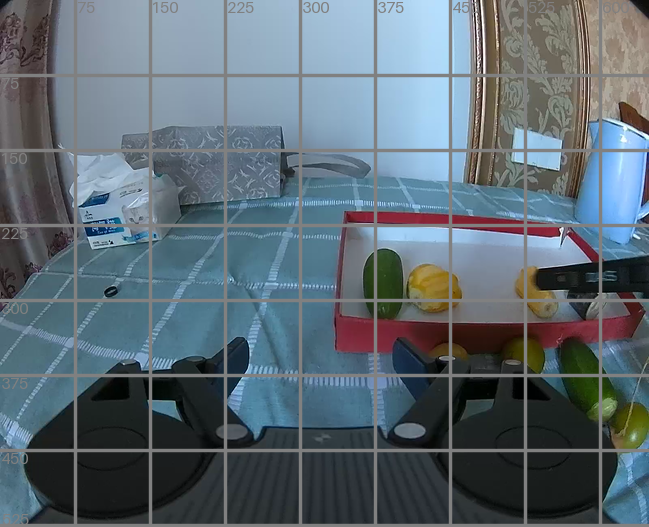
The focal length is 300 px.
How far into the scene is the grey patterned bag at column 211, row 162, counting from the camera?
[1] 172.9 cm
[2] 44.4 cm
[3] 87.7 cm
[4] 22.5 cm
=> [2]
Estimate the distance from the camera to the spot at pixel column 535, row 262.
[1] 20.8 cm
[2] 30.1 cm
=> [2]
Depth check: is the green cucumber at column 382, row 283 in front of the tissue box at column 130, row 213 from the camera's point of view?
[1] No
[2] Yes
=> [2]
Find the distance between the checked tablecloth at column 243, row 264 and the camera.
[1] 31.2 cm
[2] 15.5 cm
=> [1]
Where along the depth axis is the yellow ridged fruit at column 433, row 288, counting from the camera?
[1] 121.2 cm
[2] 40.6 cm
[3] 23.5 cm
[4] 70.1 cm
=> [3]
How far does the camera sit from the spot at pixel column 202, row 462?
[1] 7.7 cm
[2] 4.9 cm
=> [2]
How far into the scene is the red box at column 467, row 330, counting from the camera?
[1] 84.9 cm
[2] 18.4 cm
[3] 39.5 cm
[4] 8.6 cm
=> [2]
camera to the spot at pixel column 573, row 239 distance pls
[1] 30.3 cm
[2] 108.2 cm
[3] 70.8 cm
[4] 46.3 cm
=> [1]
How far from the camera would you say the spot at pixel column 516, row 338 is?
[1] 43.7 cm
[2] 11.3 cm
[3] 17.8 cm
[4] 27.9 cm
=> [3]
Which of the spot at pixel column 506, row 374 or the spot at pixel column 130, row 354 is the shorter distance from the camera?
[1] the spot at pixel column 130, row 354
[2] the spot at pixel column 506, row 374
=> [2]
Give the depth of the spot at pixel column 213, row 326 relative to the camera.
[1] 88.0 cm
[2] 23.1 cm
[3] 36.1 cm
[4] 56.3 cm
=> [2]
